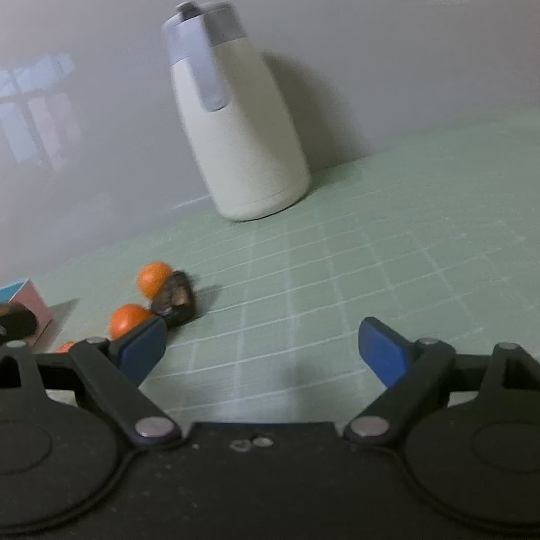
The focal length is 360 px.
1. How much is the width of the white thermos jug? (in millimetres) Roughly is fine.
122 mm.
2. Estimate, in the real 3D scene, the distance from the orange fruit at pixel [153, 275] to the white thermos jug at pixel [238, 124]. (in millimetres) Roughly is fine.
187 mm.
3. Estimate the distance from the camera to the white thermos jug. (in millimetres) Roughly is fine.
388 mm.
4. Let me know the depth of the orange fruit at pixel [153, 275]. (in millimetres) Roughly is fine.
323 mm.
